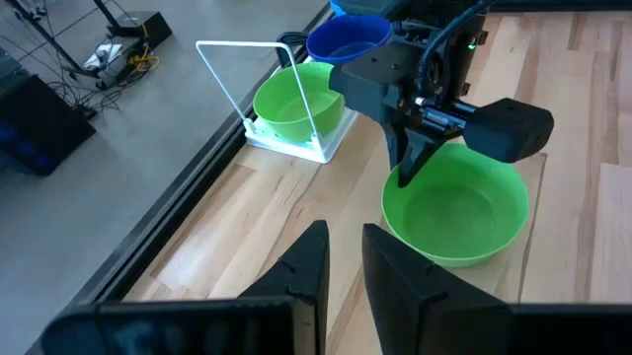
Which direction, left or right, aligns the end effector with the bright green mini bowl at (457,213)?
My answer: right.

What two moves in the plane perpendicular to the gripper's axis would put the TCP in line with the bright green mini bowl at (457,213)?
Move 12.4 cm right and 8.1 cm down.

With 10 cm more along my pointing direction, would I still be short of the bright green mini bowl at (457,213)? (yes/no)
yes

